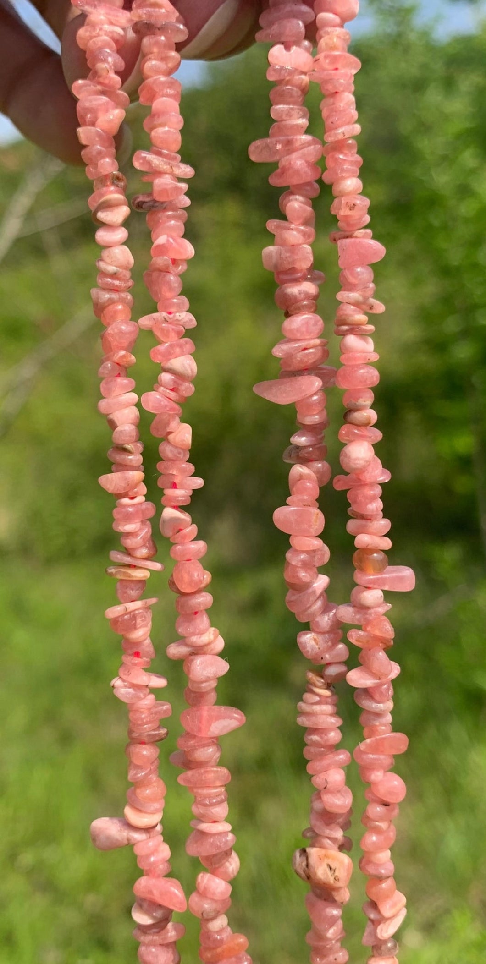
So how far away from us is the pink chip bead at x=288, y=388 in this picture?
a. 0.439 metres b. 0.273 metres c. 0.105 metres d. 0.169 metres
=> d
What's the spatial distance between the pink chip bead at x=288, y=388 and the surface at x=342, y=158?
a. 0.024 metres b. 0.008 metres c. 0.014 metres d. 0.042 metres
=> d
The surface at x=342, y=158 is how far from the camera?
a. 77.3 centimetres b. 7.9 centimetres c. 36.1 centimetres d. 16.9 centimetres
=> d
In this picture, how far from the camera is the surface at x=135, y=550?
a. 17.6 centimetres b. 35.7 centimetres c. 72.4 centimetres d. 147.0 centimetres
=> a
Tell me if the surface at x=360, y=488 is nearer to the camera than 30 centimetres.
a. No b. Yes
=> b
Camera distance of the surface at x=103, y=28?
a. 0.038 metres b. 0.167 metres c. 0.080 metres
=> b
